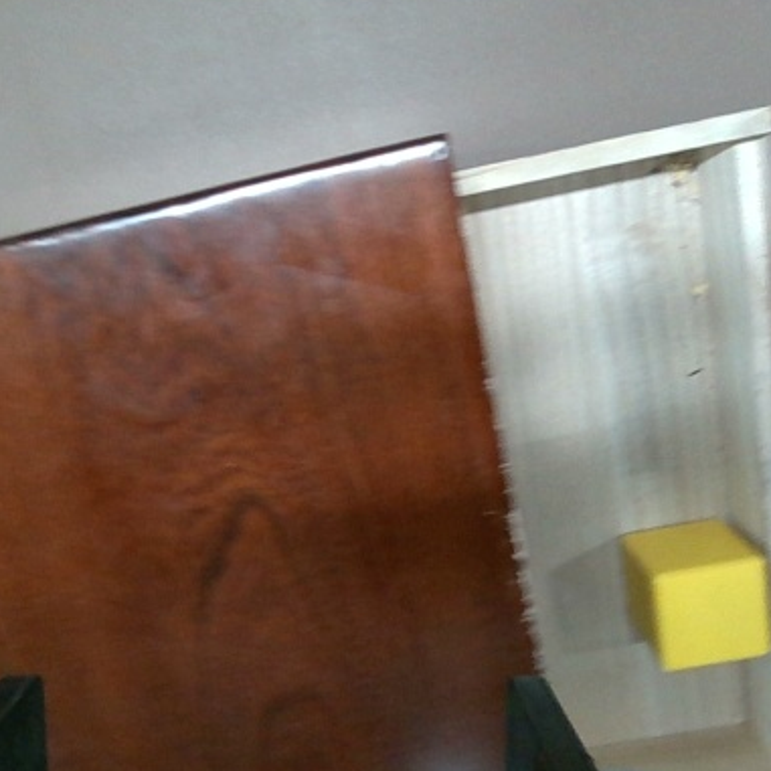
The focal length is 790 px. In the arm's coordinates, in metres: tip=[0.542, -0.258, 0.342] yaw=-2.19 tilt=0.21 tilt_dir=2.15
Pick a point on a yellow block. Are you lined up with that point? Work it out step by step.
Yellow block: at (695, 577)
Spot straight below the gripper: (326, 460)
Gap right in the image ≈ 0.162 m
Gap up in the image ≈ -0.074 m
Image right, in the arm's axes = (cos(yaw), sin(yaw)) = (cos(-2.19), sin(-2.19)) = (-0.580, -0.814)
Image up, in the arm's axes = (-sin(yaw), cos(yaw)) = (0.814, -0.580)
Move = gap right × image right + gap up × image up = 0.162 × (-0.580, -0.814) + (-0.074) × (0.814, -0.580) = (-0.154, -0.089) m
Goal = tip + move = (0.542, -0.258) + (-0.154, -0.089) = (0.388, -0.347) m
Distance to move = √((-0.154)² + (-0.089)²) = 0.178 m
Lined up (within 0.02 m)? 0.178 ≥ 0.02, so no
